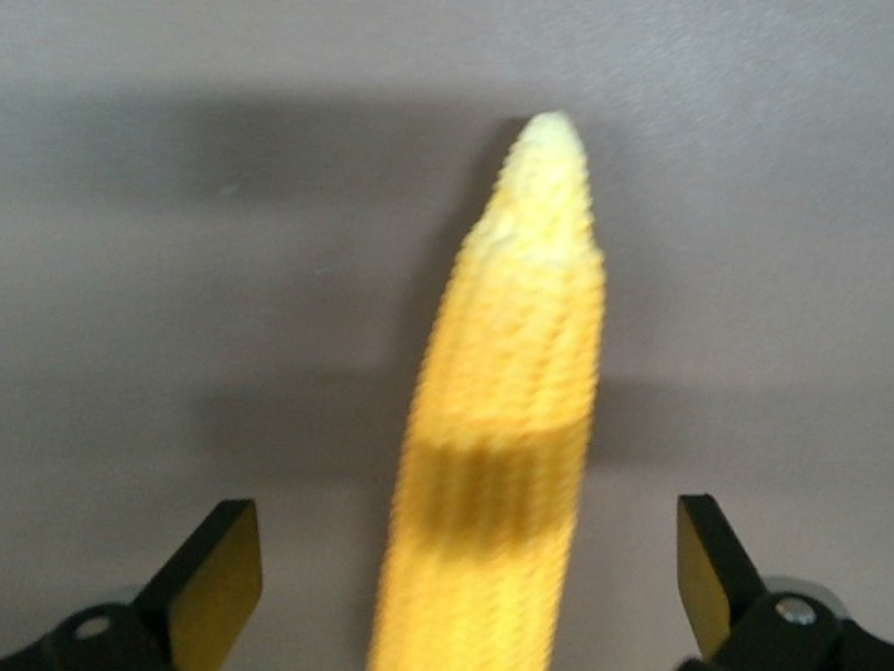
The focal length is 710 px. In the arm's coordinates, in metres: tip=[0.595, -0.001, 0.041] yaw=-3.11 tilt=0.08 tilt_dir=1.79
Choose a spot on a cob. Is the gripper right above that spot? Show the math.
Cob: pixel (503, 394)
Where the gripper would land: (470, 506)
Gap right in the picture: about 0.008 m
Gap up in the picture: about 0.027 m
Picture right, in the arm's axes = (cos(yaw), sin(yaw)) = (cos(-3.11), sin(-3.11)) = (-1.000, -0.032)
Picture up, in the arm's axes = (-sin(yaw), cos(yaw)) = (0.032, -1.000)
Move = gap right * picture right + gap up * picture up = 0.008 * (-1.000, -0.032) + 0.027 * (0.032, -1.000) = (-0.007, -0.027) m
Target = tip + move = (0.595, -0.001) + (-0.007, -0.027) = (0.588, -0.028) m
Distance to move = sqrt((-0.007)^2 + (-0.027)^2) = 0.028 m
Lined up (within 0.02 m)? 0.028 >= 0.02, so no
